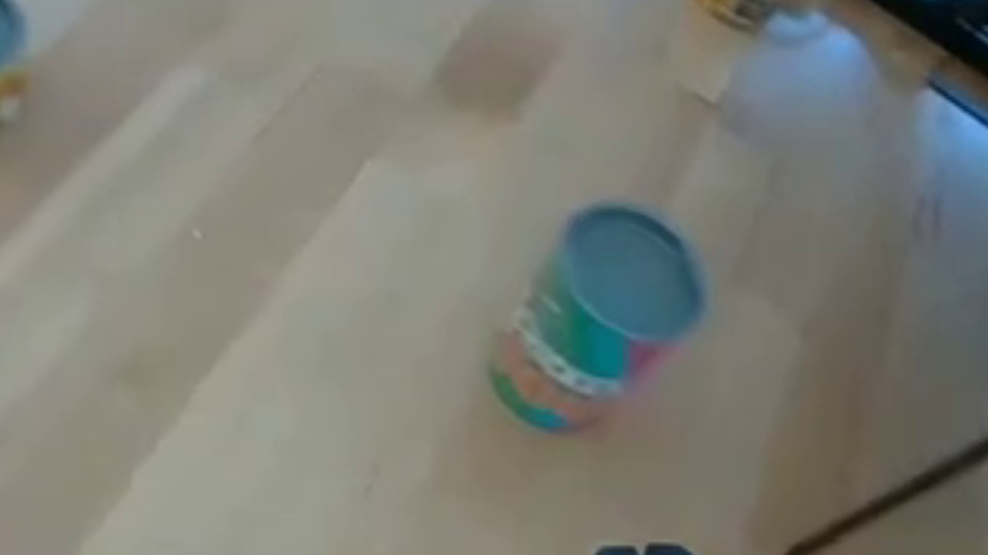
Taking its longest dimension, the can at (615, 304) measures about 4 in.
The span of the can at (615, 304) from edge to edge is 2 in.
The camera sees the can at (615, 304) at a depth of 15 in.
